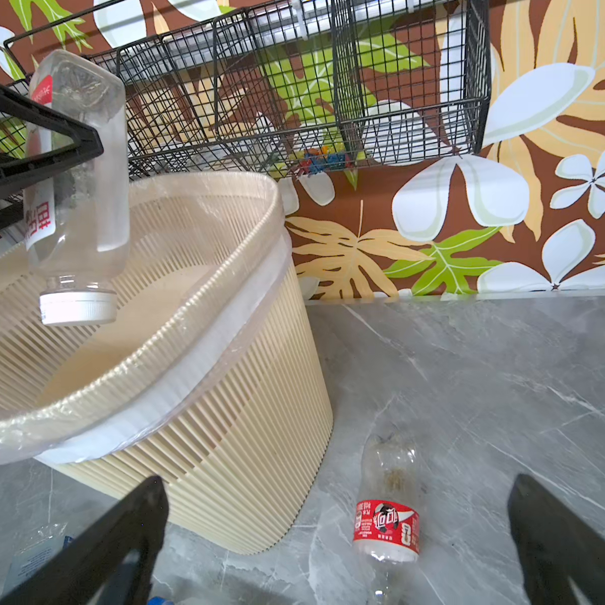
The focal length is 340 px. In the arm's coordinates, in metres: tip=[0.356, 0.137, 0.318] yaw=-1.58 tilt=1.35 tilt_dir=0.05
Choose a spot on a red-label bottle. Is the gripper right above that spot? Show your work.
Red-label bottle: at (385, 529)
Going straight down, the gripper lands: below the image
Gap right in the image ≈ -0.010 m
Gap up in the image ≈ 0.071 m
Image right, in the arm's axes = (cos(yaw), sin(yaw)) = (cos(-1.58), sin(-1.58)) = (-0.009, -1.000)
Image up, in the arm's axes = (-sin(yaw), cos(yaw)) = (1.000, -0.009)
Move = gap right * image right + gap up * image up = -0.010 * (-0.009, -1.000) + 0.071 * (1.000, -0.009) = (0.071, 0.009) m
Goal = tip + move = (0.356, 0.137) + (0.071, 0.009) = (0.427, 0.146) m
Length of the move = sqrt(0.071^2 + 0.009^2) = 0.072 m
Lined up (within 0.02 m)? 0.072 >= 0.02, so no
